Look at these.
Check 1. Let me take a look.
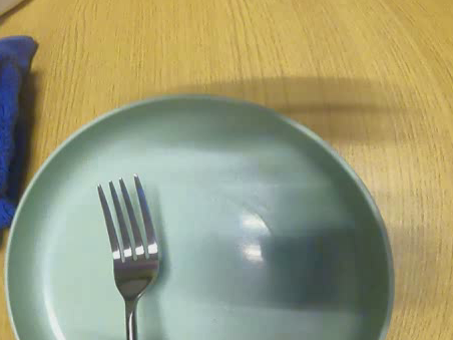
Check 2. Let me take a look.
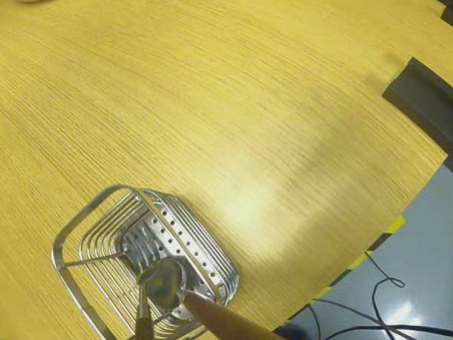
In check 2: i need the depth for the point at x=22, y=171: Approximately 32.5 cm.
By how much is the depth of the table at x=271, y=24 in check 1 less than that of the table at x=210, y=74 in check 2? 8.9 cm.
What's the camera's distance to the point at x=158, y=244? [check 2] Approximately 26.0 cm.
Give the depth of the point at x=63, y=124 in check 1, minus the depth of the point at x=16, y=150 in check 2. -12.0 cm.
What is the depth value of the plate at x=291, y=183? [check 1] Approximately 15.7 cm.
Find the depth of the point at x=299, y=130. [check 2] Approximately 26.7 cm.
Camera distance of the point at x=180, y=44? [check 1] Approximately 21.4 cm.
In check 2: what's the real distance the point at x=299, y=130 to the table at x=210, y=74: Approximately 9.7 cm.
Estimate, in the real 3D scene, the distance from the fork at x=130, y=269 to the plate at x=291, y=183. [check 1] Approximately 9.1 cm.
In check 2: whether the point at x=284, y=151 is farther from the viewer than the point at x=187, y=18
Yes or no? No.
